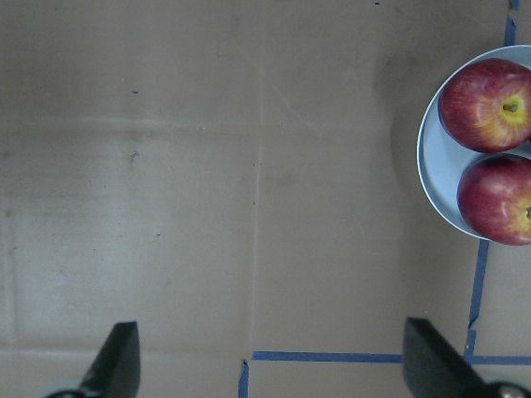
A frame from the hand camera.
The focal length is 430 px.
**Question:** right shift needed to reach the apple seen at x=487, y=101? (Y/N)
**Answer:** Y

**Question:** 90 mm forward along the gripper axis — would that still leave it short of the apple seen at x=487, y=101? (Y/N)
**Answer:** Y

**Question:** camera image wise should i go up or down to be aiming at the apple seen at x=487, y=101
**Answer:** up

